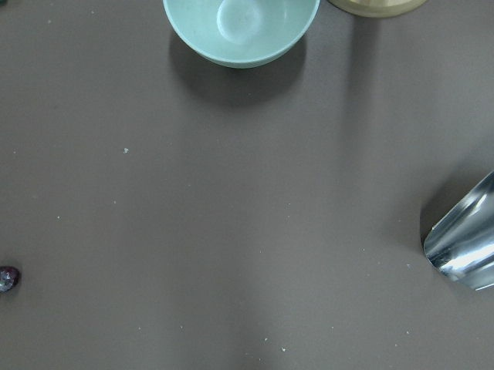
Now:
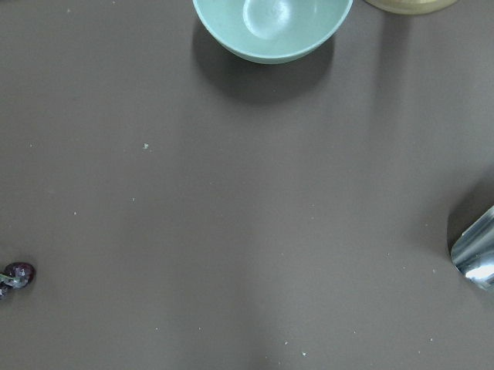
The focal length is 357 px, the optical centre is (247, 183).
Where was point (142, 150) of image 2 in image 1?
[123, 155]
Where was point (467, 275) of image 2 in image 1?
[440, 268]
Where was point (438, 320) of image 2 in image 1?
[414, 313]
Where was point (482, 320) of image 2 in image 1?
[456, 312]
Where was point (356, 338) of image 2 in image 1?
[335, 333]
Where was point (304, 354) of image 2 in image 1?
[284, 349]
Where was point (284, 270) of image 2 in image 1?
[263, 267]
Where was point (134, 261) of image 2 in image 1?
[117, 263]
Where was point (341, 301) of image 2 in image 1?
[319, 297]
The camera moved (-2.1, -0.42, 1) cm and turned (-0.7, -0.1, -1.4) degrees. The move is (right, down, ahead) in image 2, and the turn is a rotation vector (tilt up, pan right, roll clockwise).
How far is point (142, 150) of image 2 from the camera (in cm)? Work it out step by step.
Same point in image 1: (123, 155)
Lens distortion: small
Without the rotation = (123, 155) rotated by (0.7, 0.1, 1.4) degrees = (124, 148)
Shift in x = 124 - 142 = -18 px
Pixels from centre = 124 - 247 = -123 px
Depth = (focal length * move right - pixels from centre * move ahead) / shift = (357 * (-2.1) - (-123) * 1) / (-18) = (-749.7 - (-123)) / (-18) = -626.7 / (-18) = 34.8 cm
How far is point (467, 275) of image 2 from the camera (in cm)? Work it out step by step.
Same point in image 1: (440, 268)
Lens distortion: small
Without the rotation = (440, 268) rotated by (0.7, 0.1, 1.4) degrees = (438, 268)
Shift in x = 438 - 467 = -29 px
Pixels from centre = 438 - 247 = 191 px
Depth = (focal length * move right - pixels from centre * move ahead) / shift = (357 * (-2.1) - 191 * 1) / (-29) = (-749.7 - 191) / (-29) = -940.7 / (-29) = 32.4 cm
